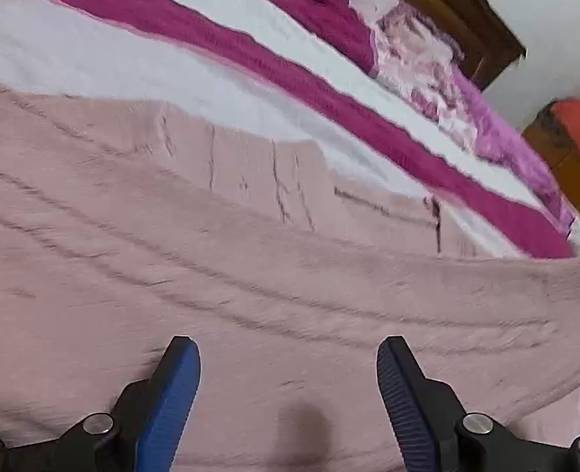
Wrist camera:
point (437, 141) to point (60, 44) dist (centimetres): 61.7
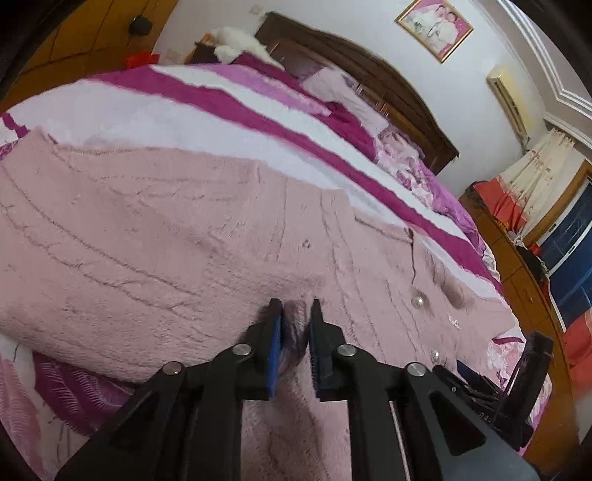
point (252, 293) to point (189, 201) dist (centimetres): 7.7
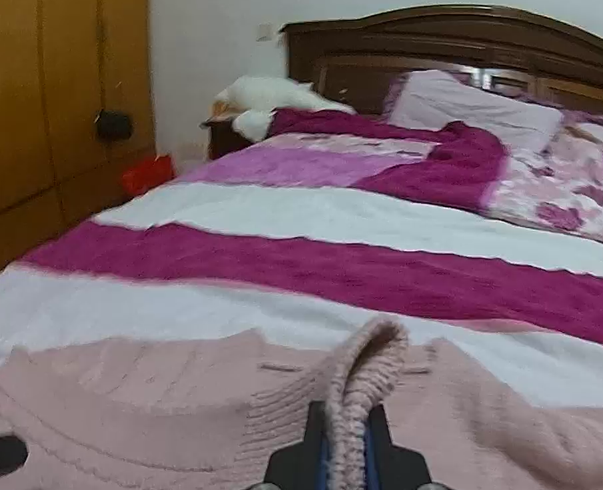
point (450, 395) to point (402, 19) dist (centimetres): 175.5
